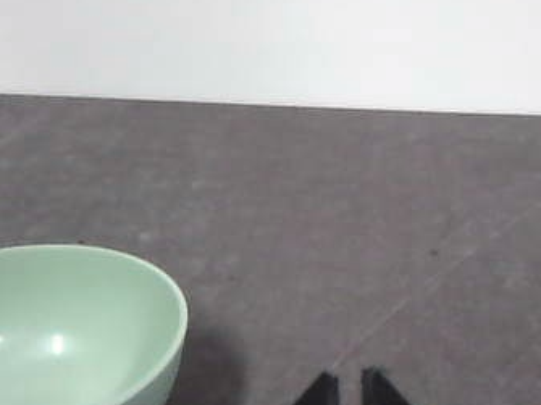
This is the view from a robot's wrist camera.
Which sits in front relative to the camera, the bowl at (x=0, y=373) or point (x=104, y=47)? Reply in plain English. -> It's the bowl at (x=0, y=373).
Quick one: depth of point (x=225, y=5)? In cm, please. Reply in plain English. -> Roughly 70.1 cm.
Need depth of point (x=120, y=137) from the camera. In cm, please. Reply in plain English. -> The depth is 64.6 cm.
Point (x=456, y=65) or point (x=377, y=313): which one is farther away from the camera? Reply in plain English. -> The farther one is point (x=456, y=65).
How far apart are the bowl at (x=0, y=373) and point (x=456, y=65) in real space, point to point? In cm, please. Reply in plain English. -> About 50.7 cm, straight-line.
